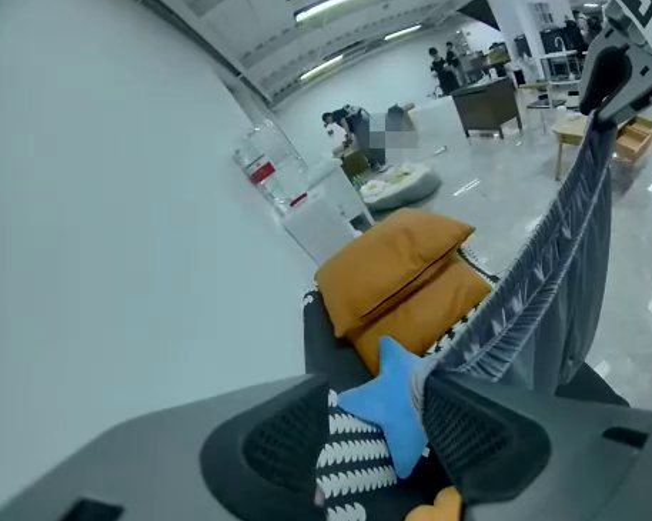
1. how much deeper in the frame is the point at <547, 190> than the point at <270, 280>
(1) 0.29 m
(2) 0.14 m
(3) 0.20 m
(4) 0.43 m
4
2. how much deeper in the frame is the point at <425, 186> than the point at <200, 213>
(1) 1.63 m
(2) 5.47 m
(3) 2.98 m
1
3. how much deeper in the frame is the point at <324, 234> than the point at <334, 401>
(1) 0.82 m
(2) 1.42 m
(3) 2.48 m
1
4. Is the point at <475, 124> less than 6 m from the camera?
(1) No
(2) Yes
2
5. Taking depth into account, what's the distance between the point at <200, 213> and the point at <475, 124>?
(1) 6.07 m
(2) 4.06 m
2
6. In three-dimensional space, how far apart are the point at <334, 401> and the point at <547, 190>?
(1) 2.26 m
(2) 4.34 m
(3) 8.33 m
(4) 16.00 m
1
